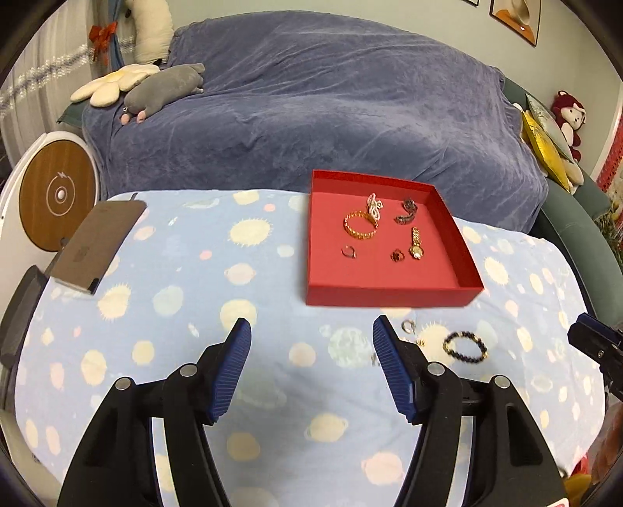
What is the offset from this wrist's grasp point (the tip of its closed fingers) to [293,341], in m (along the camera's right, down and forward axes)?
(-0.022, 0.055, 0.133)

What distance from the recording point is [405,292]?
0.269m

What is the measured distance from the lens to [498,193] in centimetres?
78.5

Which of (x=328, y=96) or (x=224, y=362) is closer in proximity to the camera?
(x=224, y=362)

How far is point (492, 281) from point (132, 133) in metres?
1.255

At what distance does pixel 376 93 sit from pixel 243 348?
117.8 cm

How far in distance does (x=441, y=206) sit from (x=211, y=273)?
1.305ft

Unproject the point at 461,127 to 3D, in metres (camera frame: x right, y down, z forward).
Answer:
(0.698, -0.634, 0.848)

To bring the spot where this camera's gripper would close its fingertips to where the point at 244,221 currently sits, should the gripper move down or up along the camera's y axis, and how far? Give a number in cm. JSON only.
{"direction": "up", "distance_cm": 10.1}

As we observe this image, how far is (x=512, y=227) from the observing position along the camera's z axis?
84.9cm

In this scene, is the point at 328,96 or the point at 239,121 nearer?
the point at 239,121

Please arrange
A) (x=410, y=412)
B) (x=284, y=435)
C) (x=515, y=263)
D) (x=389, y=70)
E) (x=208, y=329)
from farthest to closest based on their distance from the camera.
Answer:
(x=389, y=70), (x=515, y=263), (x=208, y=329), (x=284, y=435), (x=410, y=412)

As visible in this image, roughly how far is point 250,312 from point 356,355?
13.6 centimetres

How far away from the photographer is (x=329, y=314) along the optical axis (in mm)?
288

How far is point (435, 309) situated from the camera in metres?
0.303

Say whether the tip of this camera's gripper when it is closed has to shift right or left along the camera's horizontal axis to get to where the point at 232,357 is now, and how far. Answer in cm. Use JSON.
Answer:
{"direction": "left", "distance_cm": 3.2}

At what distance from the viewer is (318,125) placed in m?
0.715

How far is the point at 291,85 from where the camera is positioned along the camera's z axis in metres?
0.880

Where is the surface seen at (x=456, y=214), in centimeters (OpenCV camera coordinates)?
(58.4, -19.4, 84.3)

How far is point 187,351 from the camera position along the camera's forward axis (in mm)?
239

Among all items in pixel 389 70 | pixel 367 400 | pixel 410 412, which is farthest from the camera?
pixel 389 70

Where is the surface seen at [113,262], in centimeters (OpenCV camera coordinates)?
(-33.0, 0.1, 29.8)

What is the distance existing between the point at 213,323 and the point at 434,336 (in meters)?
0.280

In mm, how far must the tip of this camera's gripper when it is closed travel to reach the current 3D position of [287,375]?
141

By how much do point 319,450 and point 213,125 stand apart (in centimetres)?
91.5

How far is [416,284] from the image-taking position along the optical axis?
0.328m

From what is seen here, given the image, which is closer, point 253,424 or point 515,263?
point 253,424
